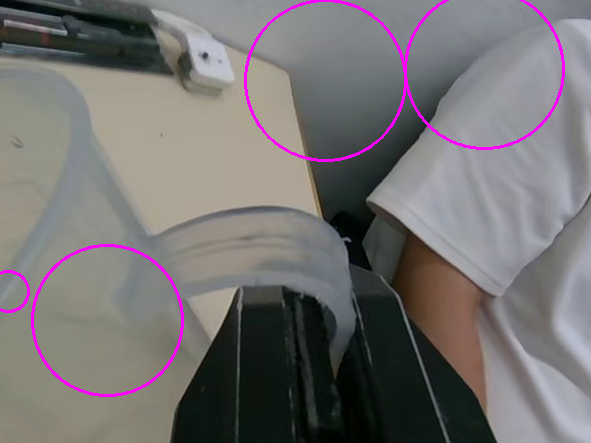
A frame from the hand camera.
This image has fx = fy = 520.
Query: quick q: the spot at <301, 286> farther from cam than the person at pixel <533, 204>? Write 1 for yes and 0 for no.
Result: 0
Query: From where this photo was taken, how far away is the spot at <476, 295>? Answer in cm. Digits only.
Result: 53.6
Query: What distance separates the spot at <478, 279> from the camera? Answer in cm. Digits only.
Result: 52.3
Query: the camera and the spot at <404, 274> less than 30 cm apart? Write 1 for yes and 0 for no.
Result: 0
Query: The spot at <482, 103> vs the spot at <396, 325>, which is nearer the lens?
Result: spot at <396, 325>
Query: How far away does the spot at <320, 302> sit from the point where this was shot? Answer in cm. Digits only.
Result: 7.2
